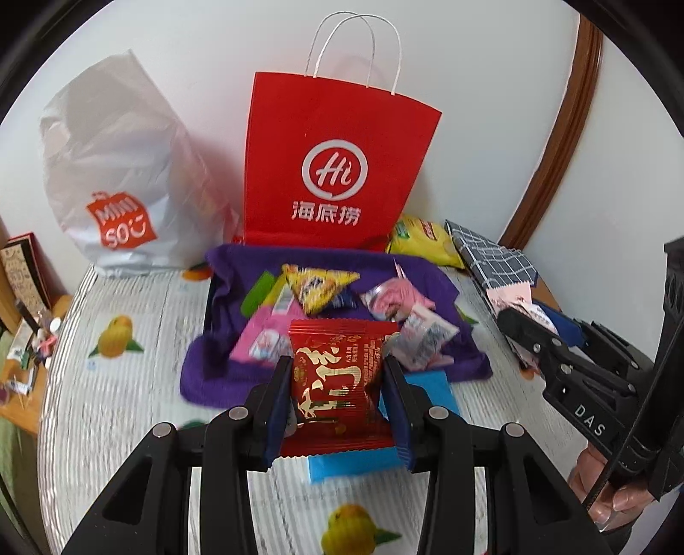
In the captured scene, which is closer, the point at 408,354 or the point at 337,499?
the point at 337,499

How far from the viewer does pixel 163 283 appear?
31.2cm

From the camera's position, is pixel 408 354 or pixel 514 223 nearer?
pixel 408 354

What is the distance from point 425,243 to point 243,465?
0.459 metres

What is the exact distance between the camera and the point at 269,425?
73mm

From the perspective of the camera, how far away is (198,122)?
0.980ft

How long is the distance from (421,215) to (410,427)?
542mm

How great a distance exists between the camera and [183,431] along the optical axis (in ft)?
0.227

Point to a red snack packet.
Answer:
(336, 376)

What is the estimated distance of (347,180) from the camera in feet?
1.037

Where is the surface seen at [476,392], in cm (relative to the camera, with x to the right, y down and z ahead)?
(18.9, 13.1, 30.5)

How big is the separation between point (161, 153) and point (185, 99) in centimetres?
16.6

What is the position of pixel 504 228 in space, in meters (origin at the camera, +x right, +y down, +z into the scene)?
(0.481, -0.197, 0.626)

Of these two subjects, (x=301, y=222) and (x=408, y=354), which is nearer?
(x=408, y=354)

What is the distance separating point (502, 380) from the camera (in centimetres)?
32.6

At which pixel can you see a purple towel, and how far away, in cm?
(222, 342), 25.9 cm

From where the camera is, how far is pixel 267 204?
32.4cm

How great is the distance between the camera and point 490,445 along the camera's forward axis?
0.064 metres

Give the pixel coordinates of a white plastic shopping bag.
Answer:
(116,179)

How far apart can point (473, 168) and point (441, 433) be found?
584 mm

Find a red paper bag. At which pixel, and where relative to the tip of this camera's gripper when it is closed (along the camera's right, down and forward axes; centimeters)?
(334, 171), offset (-0.4, -19.2, 17.3)
